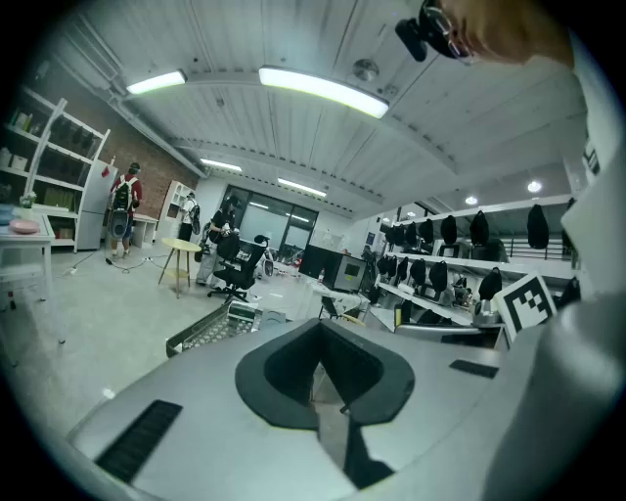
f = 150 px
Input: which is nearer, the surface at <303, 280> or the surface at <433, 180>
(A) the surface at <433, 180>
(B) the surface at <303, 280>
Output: A
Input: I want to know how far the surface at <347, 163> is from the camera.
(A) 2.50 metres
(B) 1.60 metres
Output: A
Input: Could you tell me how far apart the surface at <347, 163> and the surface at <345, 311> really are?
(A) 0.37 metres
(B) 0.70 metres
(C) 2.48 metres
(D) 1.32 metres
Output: C
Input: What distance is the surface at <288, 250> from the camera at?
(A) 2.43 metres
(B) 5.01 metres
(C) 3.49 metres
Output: B
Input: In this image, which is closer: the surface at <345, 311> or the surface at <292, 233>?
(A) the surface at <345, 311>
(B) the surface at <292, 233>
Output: A
